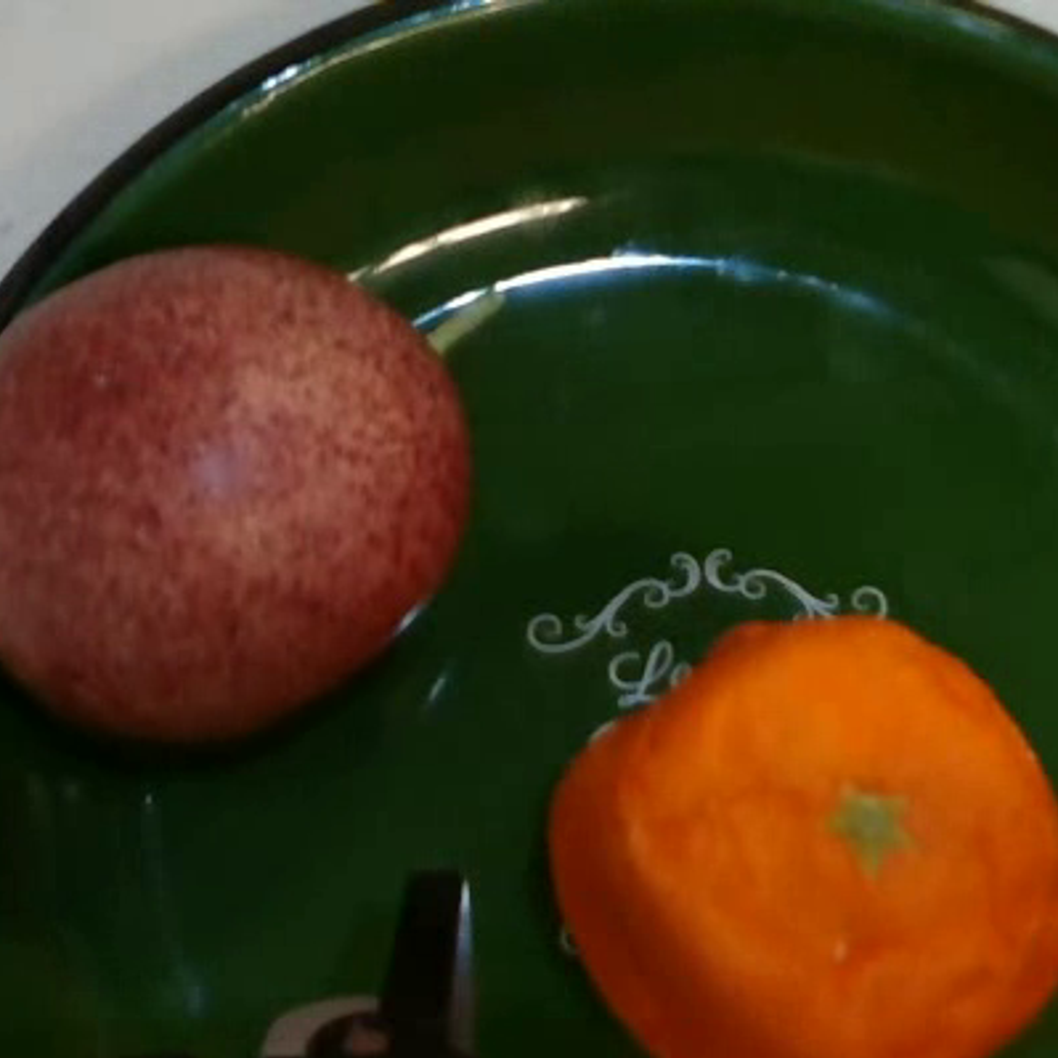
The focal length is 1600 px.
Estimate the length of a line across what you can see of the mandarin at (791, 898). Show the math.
Real size ≈ 6.5 cm
Opposite edges: (624, 1028), (1015, 724)
Size in the image = √((1015 - 624)² + (1028 - 724)²) = 495 px
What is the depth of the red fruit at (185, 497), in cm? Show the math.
Real size ≈ 6.4 cm
Opposite edges: (10, 673), (379, 304)
Size in the image = √((379 - 10)² + (673 - 304)²) = 522 px
Distance = focal length × real size / size in the image = 1600 × 6.4 / 522 = 19.6 cm
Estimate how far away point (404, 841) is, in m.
0.23
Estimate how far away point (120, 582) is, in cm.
18.2
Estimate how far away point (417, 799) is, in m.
0.23
